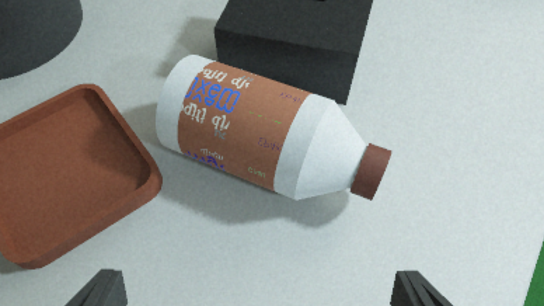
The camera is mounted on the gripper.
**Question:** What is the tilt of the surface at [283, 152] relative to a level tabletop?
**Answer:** 45°

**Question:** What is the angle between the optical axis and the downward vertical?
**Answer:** 34°

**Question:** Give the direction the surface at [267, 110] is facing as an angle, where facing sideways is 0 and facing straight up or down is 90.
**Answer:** 79°

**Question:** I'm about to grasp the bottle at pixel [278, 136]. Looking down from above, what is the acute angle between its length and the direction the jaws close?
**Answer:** 26°

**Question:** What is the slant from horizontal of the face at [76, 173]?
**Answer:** 0°

